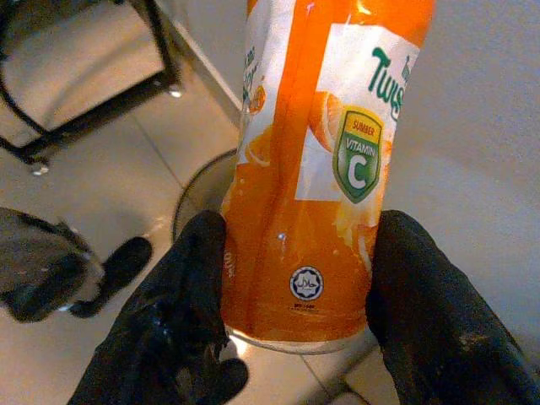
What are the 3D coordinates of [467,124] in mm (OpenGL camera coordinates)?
(144, 54, -249)

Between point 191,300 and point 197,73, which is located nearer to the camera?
point 191,300

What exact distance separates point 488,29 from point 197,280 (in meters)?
0.227

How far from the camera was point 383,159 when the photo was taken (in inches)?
3.21

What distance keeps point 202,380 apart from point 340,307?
0.113 feet

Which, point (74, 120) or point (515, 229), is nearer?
point (515, 229)

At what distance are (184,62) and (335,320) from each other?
2.529 feet

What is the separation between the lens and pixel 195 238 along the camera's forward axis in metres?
0.077

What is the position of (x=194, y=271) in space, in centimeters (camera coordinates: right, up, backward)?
(-1.5, -1.5, -6.9)

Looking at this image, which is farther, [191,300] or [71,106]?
[71,106]

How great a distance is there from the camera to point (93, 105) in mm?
707

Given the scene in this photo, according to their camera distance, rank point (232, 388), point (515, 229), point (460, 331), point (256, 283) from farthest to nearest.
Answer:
point (232, 388)
point (515, 229)
point (256, 283)
point (460, 331)

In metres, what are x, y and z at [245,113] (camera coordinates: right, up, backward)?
(-0.006, 0.021, -0.086)

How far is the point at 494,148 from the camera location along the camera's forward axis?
242 millimetres

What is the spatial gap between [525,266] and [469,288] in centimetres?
28.3

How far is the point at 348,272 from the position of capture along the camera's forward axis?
0.261 feet

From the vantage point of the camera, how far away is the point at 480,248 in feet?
1.037

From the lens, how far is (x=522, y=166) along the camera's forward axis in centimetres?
23.3

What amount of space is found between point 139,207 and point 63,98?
0.279 metres

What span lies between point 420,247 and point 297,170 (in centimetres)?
3.1

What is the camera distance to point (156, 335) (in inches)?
2.34

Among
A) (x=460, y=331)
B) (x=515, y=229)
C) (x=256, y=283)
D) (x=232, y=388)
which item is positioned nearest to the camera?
(x=460, y=331)

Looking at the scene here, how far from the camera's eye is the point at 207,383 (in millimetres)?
70
